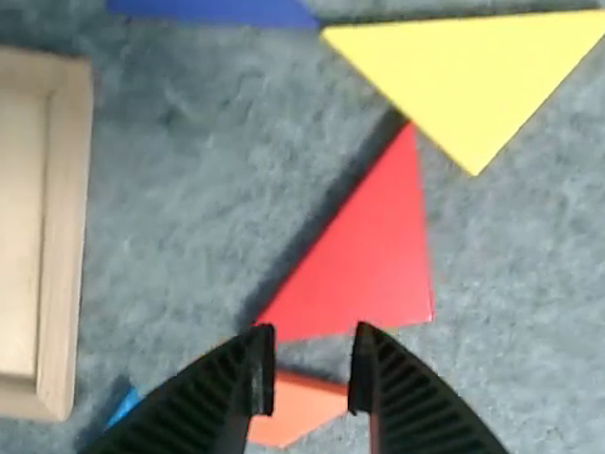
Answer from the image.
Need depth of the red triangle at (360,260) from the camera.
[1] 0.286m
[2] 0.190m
[2] 0.190m
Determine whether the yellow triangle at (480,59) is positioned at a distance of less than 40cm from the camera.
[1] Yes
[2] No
[1] Yes
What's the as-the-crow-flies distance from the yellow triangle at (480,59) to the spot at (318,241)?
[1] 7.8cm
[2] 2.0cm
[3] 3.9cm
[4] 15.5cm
[1] 7.8cm
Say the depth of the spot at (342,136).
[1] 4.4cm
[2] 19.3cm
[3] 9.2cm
[2] 19.3cm
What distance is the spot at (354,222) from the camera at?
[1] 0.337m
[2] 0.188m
[2] 0.188m
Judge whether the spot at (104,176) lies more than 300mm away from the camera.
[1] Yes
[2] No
[2] No
